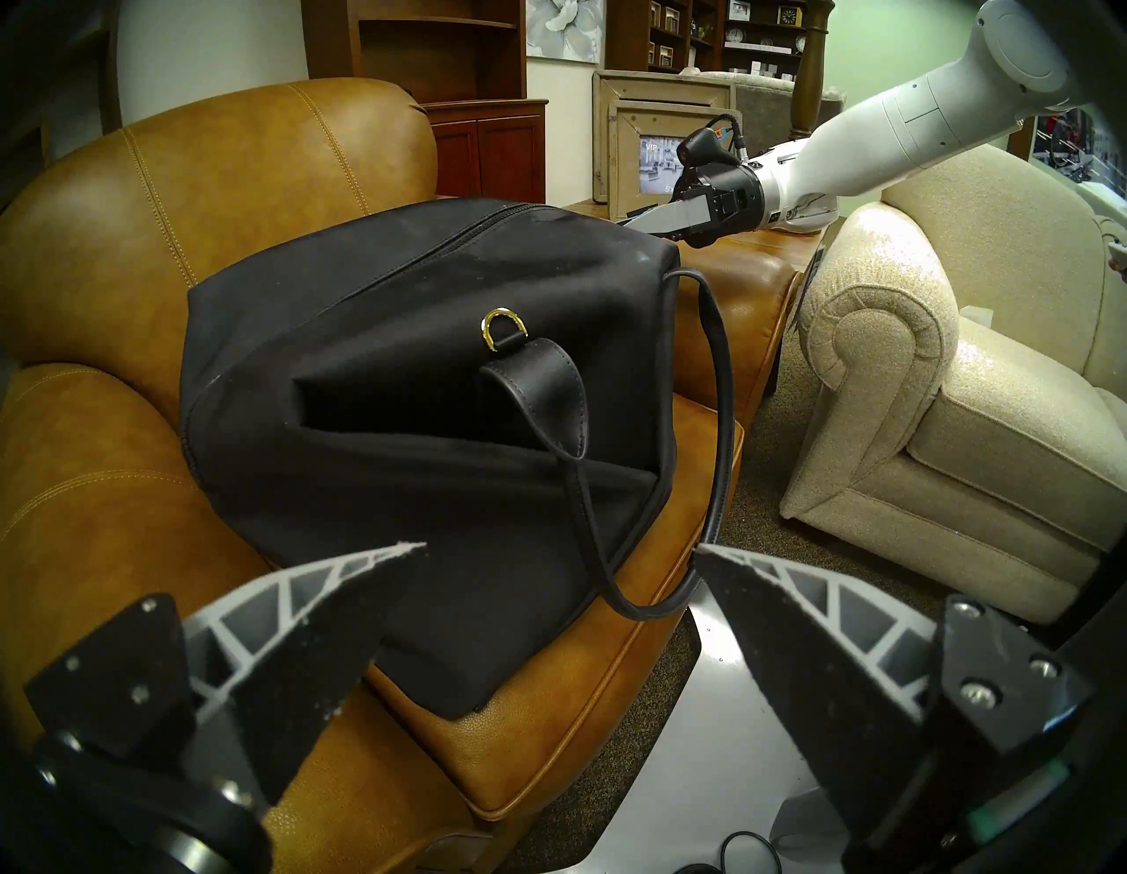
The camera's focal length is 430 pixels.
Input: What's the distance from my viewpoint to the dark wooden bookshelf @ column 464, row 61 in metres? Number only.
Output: 1.670
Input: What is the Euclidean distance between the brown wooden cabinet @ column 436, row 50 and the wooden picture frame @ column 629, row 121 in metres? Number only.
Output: 1.362
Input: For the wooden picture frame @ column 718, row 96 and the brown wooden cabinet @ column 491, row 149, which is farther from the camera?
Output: brown wooden cabinet
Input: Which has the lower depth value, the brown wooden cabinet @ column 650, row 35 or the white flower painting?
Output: white flower painting
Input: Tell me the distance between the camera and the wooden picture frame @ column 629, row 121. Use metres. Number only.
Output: 0.816
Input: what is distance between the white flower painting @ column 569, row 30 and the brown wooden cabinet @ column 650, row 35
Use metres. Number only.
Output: 0.779
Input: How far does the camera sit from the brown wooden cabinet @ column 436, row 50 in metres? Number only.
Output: 1.527
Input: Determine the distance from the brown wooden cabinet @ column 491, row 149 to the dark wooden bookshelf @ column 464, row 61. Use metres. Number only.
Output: 0.547
